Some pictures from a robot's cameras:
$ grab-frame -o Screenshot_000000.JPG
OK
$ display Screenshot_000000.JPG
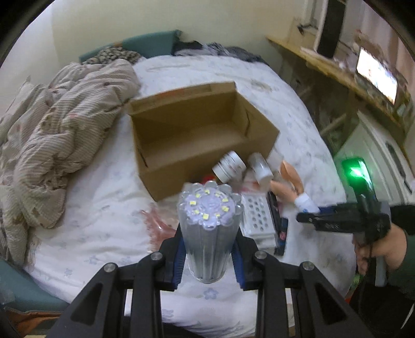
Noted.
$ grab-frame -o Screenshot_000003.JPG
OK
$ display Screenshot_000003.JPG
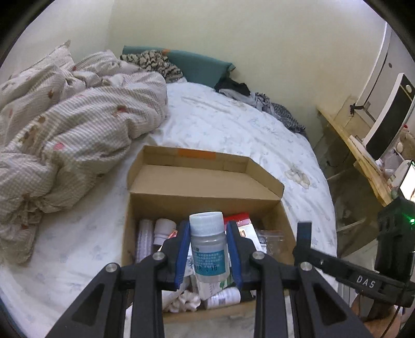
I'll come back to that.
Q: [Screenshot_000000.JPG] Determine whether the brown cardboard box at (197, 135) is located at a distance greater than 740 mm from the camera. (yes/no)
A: no
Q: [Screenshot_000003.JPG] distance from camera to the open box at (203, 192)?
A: around 269 mm
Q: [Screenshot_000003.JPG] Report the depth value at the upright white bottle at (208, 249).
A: around 114 mm
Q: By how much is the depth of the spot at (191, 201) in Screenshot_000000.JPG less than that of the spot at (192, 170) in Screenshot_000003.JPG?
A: 309 mm
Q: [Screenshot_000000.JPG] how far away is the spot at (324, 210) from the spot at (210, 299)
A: around 261 mm
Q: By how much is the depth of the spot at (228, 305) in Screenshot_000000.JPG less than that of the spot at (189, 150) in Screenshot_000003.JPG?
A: 197 mm
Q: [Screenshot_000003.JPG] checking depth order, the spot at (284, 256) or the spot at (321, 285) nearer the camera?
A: the spot at (321, 285)
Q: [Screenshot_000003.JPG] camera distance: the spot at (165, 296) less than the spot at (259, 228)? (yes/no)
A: yes
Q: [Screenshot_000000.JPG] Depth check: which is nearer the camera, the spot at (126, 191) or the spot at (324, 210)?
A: the spot at (324, 210)
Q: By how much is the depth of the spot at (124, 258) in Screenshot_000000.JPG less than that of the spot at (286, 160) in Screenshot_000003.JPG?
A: 313 mm
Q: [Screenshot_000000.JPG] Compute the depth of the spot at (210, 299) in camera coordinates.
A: around 212 mm
